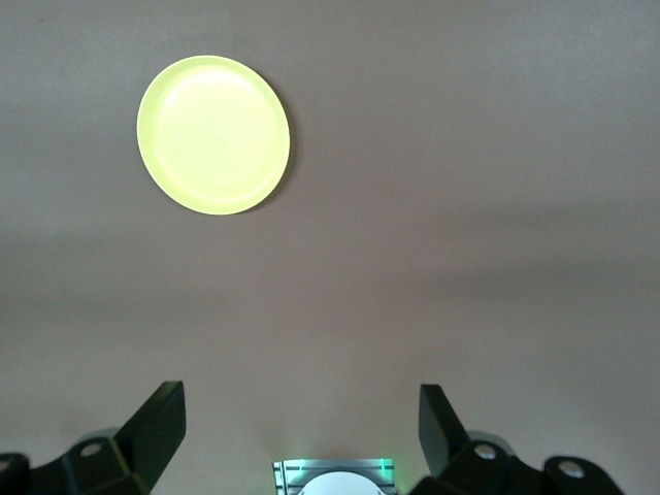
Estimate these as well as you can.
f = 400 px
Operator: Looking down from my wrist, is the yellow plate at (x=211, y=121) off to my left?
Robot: yes
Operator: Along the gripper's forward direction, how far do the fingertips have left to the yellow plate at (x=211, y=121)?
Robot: 13.6 in
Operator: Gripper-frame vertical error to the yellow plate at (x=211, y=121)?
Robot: up by 7.0 in
